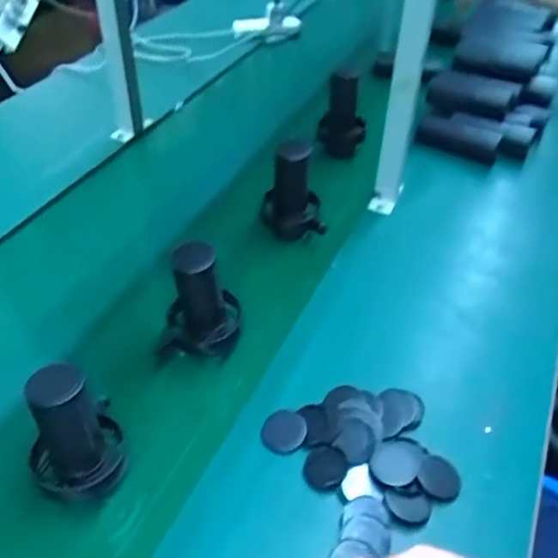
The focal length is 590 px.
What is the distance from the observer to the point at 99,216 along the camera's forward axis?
4.780 feet

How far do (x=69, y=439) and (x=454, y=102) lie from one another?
1079 millimetres

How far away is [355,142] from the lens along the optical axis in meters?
1.152

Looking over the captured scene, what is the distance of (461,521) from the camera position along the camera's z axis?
3.931 ft

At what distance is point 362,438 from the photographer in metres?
0.683

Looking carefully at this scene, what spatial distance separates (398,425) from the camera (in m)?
0.695

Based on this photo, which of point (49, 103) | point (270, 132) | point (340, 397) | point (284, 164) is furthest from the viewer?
point (49, 103)

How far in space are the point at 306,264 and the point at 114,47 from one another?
0.543 meters

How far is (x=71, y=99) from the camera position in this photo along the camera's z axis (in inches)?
54.75

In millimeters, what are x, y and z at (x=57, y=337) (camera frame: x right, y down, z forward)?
(-622, 165, 1667)

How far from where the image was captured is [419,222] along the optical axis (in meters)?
1.053

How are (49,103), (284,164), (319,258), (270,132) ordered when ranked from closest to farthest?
(284,164) → (319,258) → (270,132) → (49,103)

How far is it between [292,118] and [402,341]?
494mm

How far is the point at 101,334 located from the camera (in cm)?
165.1

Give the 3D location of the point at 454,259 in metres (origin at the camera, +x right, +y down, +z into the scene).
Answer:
(0.313, -0.034, 1.061)

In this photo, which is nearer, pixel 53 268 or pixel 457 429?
pixel 457 429

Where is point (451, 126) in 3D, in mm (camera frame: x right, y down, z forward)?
(343, -302, 1178)

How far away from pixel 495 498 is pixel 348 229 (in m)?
0.631

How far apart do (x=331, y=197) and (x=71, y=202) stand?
0.723 metres

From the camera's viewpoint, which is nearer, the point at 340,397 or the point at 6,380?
the point at 340,397

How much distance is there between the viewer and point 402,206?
41.66 inches

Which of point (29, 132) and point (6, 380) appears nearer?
point (29, 132)

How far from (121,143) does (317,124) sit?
41.5cm
